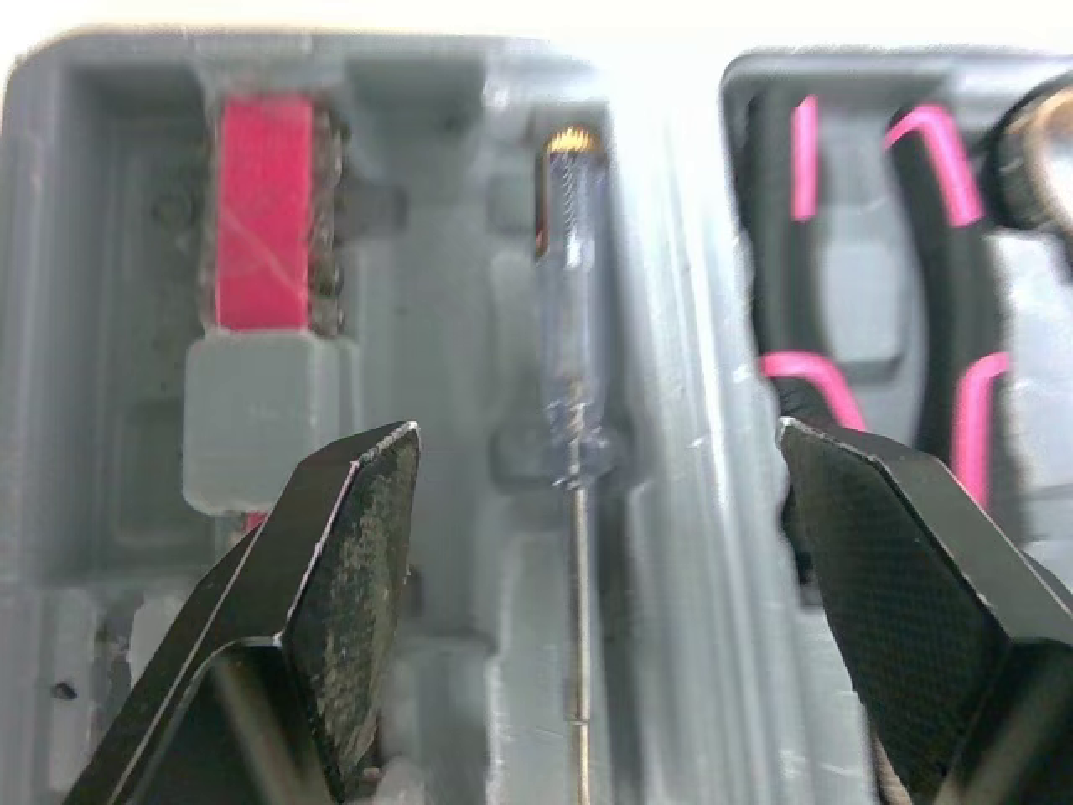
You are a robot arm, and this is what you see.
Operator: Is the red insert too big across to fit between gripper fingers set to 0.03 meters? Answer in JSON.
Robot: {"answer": false}
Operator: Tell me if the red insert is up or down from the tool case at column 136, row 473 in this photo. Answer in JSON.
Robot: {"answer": "up"}
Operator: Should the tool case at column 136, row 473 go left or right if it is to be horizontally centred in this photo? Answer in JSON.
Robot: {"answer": "right"}
